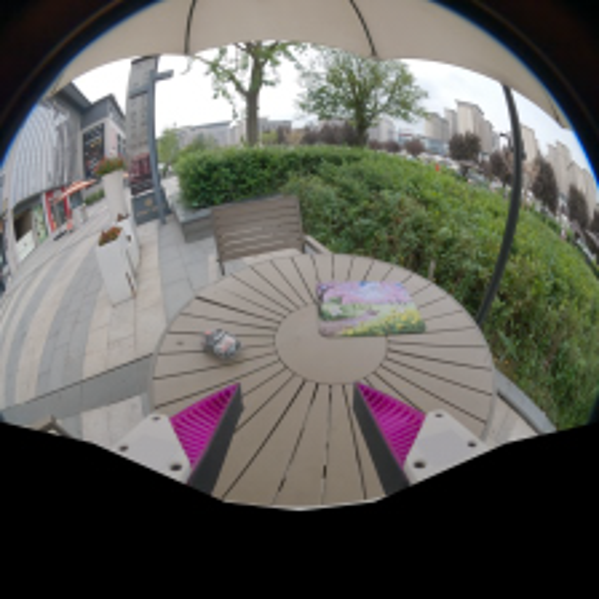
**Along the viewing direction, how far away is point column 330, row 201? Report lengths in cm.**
251 cm

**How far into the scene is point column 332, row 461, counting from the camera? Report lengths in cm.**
30 cm

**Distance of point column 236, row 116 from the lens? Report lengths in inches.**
158 in

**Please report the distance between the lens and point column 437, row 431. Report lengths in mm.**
78 mm

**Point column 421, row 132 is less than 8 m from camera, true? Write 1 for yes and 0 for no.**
1

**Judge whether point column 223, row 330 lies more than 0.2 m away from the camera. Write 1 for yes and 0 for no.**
1

